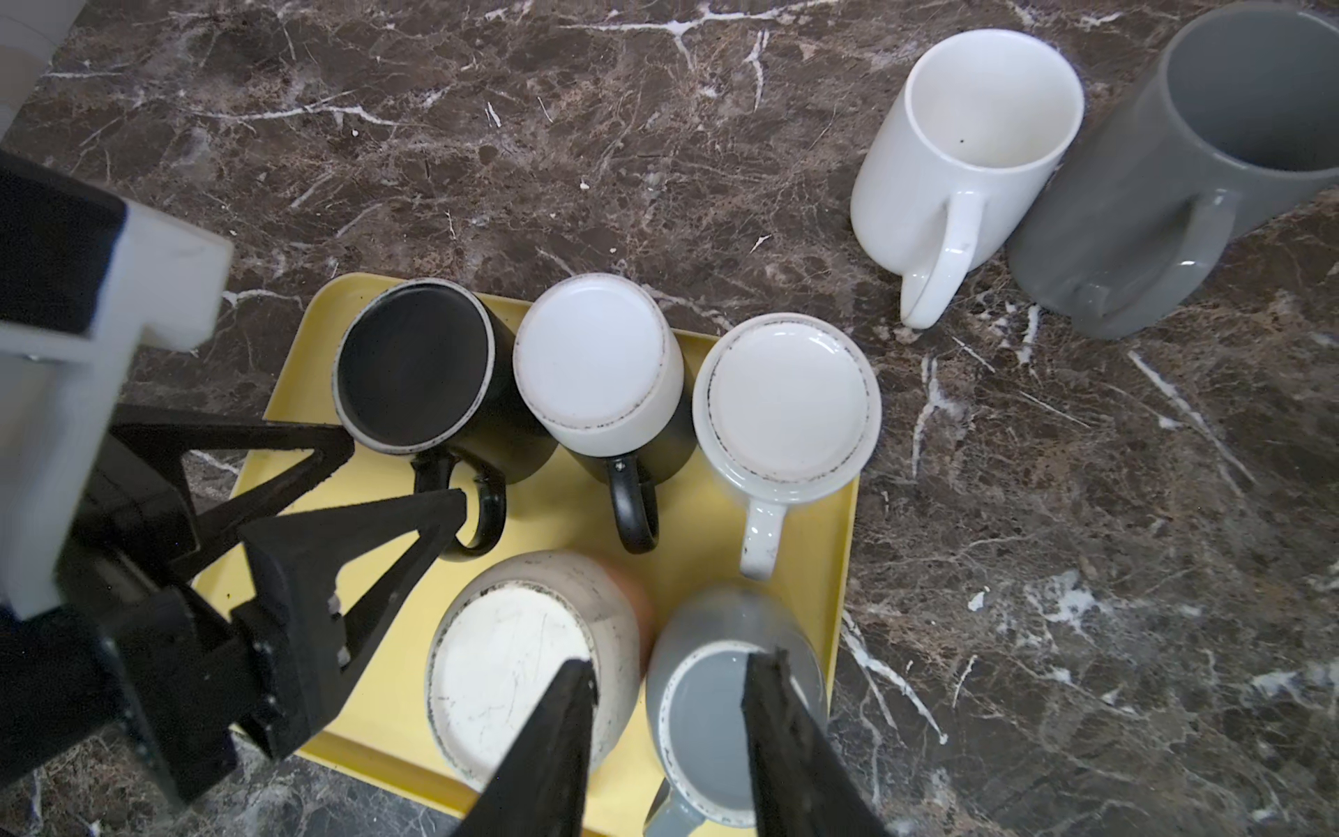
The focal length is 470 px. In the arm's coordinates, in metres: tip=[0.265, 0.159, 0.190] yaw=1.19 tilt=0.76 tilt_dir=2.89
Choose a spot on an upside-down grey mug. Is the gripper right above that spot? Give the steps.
Upside-down grey mug: pixel (724, 674)
Going straight down, the gripper lands at: (694, 623)
Error right in the picture ≈ 0.011 m
Error up in the picture ≈ -0.013 m
Picture right, in the arm's axes = (cos(yaw), sin(yaw)) = (cos(1.19), sin(1.19)) = (0.372, 0.928)
Picture up, in the arm's axes = (-sin(yaw), cos(yaw)) = (-0.928, 0.372)
Move = error right * picture right + error up * picture up = 0.011 * (0.372, 0.928) + (-0.013) * (-0.928, 0.372) = (0.016, 0.005) m
Goal = tip + move = (0.265, 0.159) + (0.016, 0.005) = (0.281, 0.164) m
Length of the move = sqrt(0.016^2 + 0.005^2) = 0.017 m
Lined up (within 0.02 m)? 0.017 < 0.02, so yes
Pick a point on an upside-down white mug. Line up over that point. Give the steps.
Upside-down white mug: pixel (787, 402)
Going straight down, the gripper lands at: (694, 623)
Error right in the picture ≈ 0.042 m
Error up in the picture ≈ 0.084 m
Picture right, in the arm's axes = (cos(yaw), sin(yaw)) = (cos(1.19), sin(1.19)) = (0.372, 0.928)
Picture up, in the arm's axes = (-sin(yaw), cos(yaw)) = (-0.928, 0.372)
Move = error right * picture right + error up * picture up = 0.042 * (0.372, 0.928) + 0.084 * (-0.928, 0.372) = (-0.062, 0.070) m
Goal = tip + move = (0.265, 0.159) + (-0.062, 0.070) = (0.203, 0.229) m
Length of the move = sqrt((-0.062)^2 + 0.070^2) = 0.094 m
Lined up to begin with (within 0.02 m)? 0.094 >= 0.02, so no
